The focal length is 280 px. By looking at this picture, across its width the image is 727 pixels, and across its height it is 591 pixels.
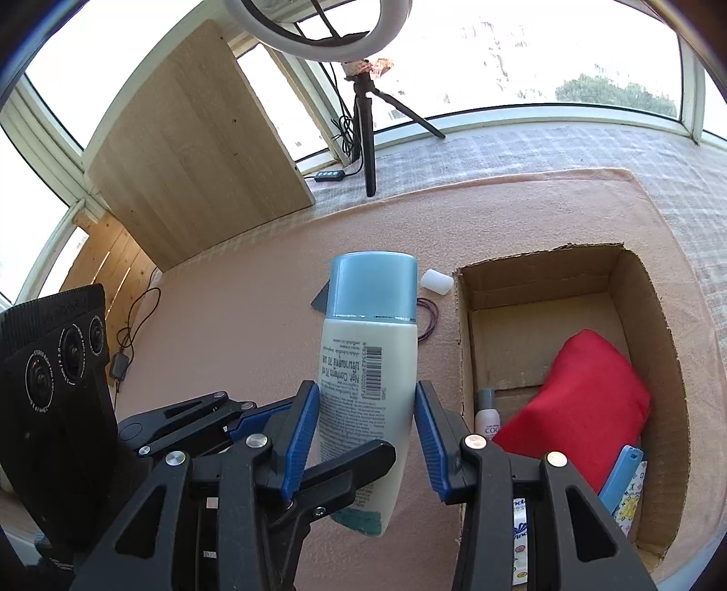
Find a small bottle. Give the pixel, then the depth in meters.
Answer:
[487,416], 0.185 meters

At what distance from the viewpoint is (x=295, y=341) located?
1.070ft

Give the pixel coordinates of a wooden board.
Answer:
[191, 150]

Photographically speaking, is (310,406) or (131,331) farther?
(131,331)

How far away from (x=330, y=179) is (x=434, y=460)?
1.687ft

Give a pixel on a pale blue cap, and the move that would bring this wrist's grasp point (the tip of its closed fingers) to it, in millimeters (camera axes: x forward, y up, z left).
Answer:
(374, 288), offset (-15, 48, -3)

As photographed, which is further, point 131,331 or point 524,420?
point 131,331

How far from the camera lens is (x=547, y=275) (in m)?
0.200

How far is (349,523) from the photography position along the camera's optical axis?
0.360 ft

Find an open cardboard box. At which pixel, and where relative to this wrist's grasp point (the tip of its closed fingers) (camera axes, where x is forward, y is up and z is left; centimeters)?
(463, 341), offset (6.2, 1.9, -6.9)

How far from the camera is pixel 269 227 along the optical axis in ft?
1.606

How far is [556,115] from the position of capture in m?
0.334

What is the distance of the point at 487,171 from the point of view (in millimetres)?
340

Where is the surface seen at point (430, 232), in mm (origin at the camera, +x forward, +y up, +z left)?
(323, 102, -79)

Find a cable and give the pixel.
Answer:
[120, 366]

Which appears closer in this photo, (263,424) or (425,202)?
(263,424)

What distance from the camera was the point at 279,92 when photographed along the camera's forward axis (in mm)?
386

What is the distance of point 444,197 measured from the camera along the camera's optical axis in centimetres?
34.3

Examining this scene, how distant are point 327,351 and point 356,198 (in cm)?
36.1

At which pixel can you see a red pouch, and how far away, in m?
(577, 400), 0.138 m

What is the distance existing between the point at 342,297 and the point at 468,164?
373 millimetres

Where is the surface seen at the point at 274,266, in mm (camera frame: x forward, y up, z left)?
(417, 78, 141)

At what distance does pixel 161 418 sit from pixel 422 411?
136 mm
